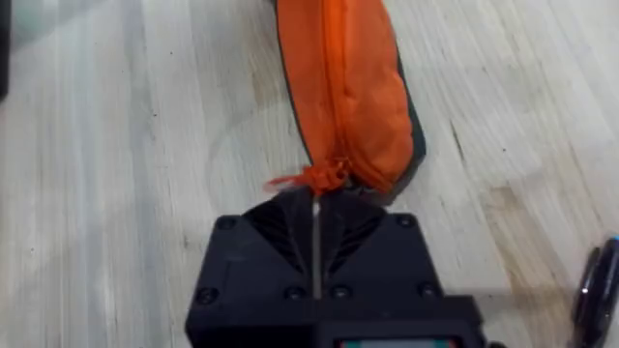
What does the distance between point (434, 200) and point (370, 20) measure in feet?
0.401

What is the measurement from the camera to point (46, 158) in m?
0.314

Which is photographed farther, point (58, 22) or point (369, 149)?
point (58, 22)

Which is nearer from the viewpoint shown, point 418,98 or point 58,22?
point 418,98

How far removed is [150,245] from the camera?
0.273 metres

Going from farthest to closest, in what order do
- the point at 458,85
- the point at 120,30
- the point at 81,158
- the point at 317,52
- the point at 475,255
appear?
1. the point at 120,30
2. the point at 81,158
3. the point at 458,85
4. the point at 475,255
5. the point at 317,52

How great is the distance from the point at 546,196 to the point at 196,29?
303 millimetres

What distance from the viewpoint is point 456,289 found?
0.222m

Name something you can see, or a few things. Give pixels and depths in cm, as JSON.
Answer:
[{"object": "dark pen", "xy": [591, 284], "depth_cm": 20.4}]

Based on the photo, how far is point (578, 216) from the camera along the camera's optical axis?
0.219m

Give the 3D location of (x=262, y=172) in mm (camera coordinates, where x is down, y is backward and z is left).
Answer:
(3, -269, 39)

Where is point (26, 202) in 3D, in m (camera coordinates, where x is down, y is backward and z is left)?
(0.029, -0.306, 0.249)

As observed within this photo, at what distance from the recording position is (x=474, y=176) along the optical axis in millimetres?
237

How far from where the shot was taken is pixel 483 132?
0.243 meters

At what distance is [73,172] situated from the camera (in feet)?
0.998

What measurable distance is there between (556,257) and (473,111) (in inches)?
4.18

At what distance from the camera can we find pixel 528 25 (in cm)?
25.4

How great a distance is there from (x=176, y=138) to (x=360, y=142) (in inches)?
6.57
